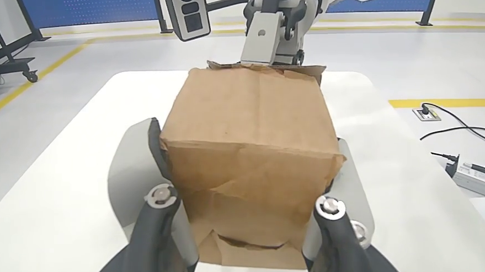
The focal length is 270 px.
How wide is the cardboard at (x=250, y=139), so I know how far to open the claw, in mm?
63 millimeters
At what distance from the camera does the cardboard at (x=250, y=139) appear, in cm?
9.7 centimeters
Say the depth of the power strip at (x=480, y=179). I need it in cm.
101.9 centimeters
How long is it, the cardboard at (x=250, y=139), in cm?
9.8 centimeters
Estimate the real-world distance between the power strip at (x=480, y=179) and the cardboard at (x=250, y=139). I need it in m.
1.315 meters
